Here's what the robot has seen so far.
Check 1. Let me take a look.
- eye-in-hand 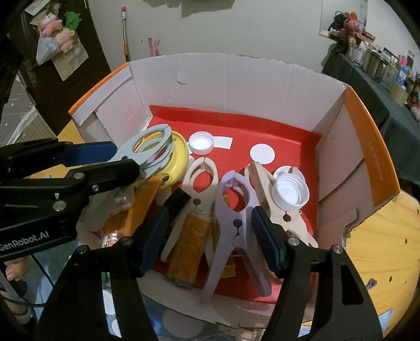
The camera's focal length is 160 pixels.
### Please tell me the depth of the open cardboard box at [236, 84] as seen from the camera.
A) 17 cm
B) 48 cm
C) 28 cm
A

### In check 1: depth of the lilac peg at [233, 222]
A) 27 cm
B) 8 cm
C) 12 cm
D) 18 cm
C

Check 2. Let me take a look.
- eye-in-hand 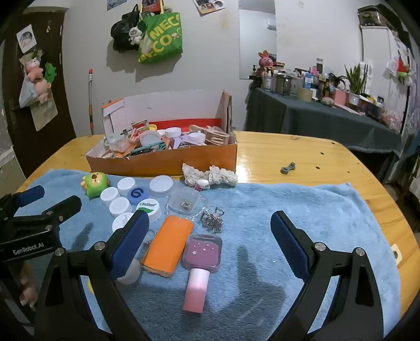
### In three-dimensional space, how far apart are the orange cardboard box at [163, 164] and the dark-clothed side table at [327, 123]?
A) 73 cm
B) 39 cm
A

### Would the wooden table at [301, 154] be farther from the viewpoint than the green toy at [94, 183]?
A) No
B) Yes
B

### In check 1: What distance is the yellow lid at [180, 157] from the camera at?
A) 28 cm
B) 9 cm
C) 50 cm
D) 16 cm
D

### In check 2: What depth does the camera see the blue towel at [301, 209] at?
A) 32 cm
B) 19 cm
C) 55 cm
B

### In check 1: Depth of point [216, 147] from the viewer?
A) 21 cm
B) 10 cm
A

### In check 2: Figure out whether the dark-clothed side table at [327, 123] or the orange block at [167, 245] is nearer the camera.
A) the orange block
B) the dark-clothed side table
A

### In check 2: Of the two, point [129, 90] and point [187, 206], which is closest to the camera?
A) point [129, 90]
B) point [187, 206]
B

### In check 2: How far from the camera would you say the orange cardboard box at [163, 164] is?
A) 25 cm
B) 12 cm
A

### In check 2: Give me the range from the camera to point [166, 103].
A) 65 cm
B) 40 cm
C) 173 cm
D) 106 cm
B

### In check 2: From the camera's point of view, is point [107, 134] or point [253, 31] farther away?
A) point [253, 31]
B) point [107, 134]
A

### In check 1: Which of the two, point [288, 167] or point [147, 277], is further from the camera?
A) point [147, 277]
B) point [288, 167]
B

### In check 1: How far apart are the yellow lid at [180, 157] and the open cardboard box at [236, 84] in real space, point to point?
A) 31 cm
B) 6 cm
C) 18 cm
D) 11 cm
D

